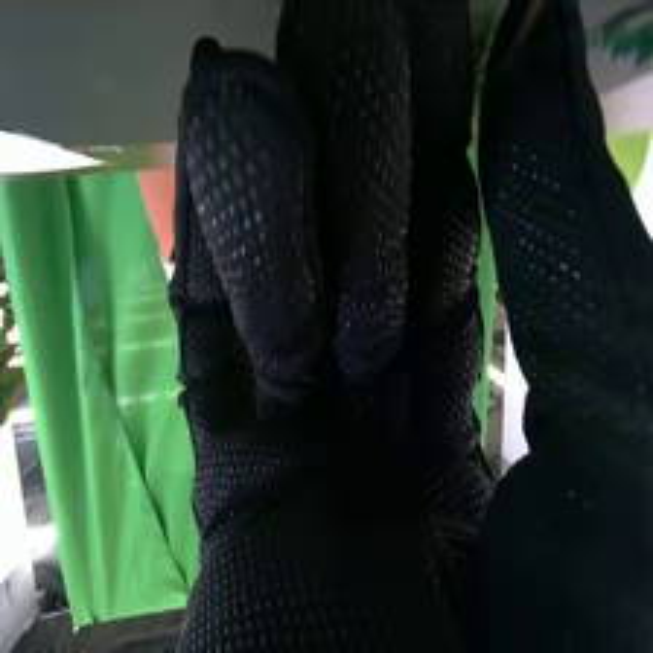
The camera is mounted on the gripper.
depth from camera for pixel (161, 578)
1.43m.
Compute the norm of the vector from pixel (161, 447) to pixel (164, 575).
0.34m.
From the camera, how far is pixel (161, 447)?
1.38m.
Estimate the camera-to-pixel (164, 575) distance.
1.44m.
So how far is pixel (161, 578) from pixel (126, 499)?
0.25m.
